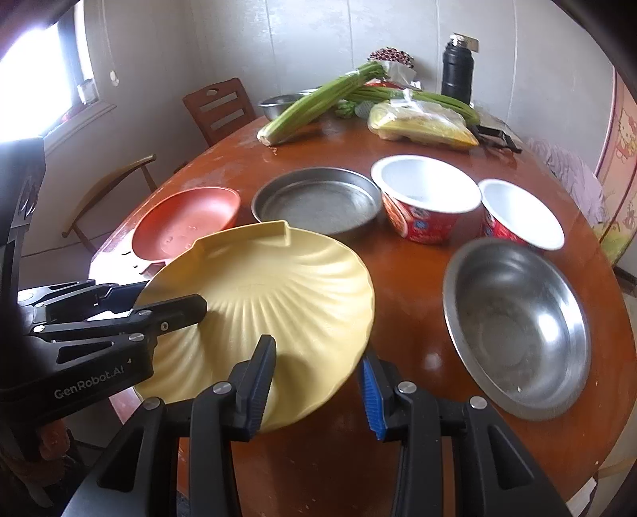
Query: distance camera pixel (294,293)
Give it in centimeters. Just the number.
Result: 15.3
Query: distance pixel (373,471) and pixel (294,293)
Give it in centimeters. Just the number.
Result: 12.5
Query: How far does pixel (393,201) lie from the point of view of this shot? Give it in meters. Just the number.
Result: 0.201
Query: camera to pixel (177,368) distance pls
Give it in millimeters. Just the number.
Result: 124
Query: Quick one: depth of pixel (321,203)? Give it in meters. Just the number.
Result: 0.276
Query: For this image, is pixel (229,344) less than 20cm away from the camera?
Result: Yes
